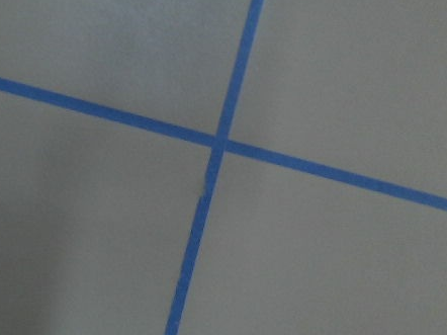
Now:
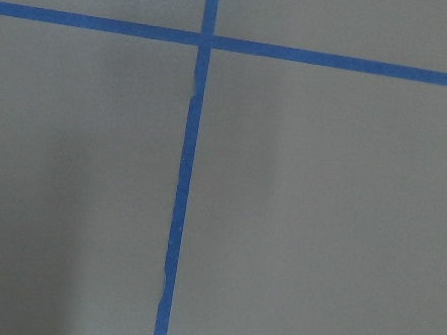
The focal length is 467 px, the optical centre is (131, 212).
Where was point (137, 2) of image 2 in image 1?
[155, 99]
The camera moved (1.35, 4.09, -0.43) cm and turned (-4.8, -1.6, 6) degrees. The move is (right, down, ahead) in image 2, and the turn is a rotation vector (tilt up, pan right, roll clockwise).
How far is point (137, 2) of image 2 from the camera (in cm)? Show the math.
Match in image 1: (155, 99)
Lens distortion: small
Without the rotation = (155, 99) rotated by (4.8, 1.6, -6) degrees = (154, 54)
Parallax in y = 54 − 2 = 52 px
Pixels from centre = 54 − 212 = -158 px
Depth = (focal length × move down − pixels from centre × move ahead) ÷ parallax = (467 × 4.09 − (-158) × (-0.43)) ÷ 52 = (1910.03 − 67.94) ÷ 52 = 1842.09 ÷ 52 = 35.4 cm
